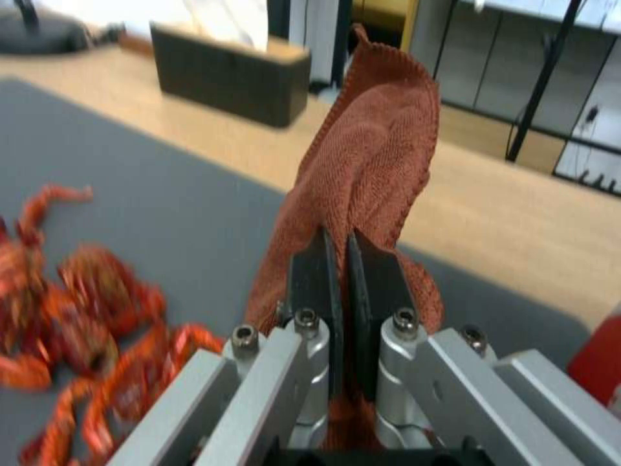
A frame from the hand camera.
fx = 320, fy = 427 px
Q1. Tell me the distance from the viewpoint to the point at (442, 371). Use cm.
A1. ~7.1 centimeters

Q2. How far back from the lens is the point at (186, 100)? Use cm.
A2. ~48.2 centimeters

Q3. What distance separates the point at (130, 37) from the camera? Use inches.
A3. ~23.6 inches

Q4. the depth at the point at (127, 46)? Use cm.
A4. ~59.4 centimeters

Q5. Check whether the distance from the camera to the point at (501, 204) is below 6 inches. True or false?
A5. False

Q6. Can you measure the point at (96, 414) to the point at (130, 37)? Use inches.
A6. ~23.7 inches

